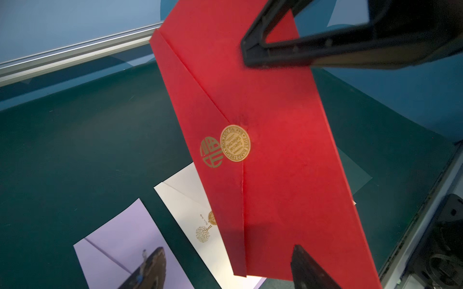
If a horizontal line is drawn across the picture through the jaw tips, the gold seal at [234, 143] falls above it.
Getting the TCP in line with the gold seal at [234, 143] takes 0.2 in to the right and 1.6 in up.
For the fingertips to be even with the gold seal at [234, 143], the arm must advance 2.1 in.
